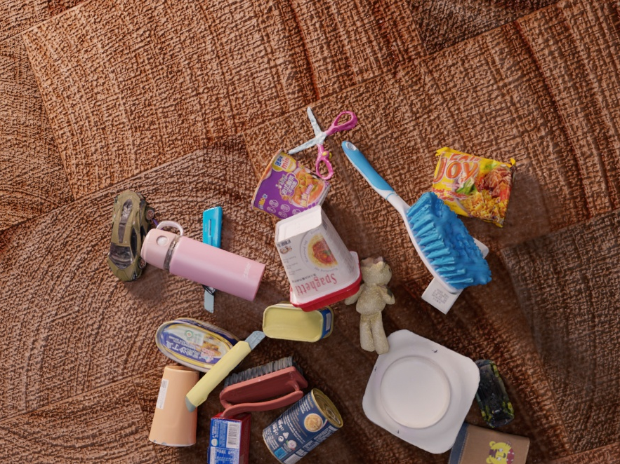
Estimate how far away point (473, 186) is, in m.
0.981
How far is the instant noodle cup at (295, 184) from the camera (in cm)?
103.2
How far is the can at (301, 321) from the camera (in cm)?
103.6
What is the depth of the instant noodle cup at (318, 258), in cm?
98.1
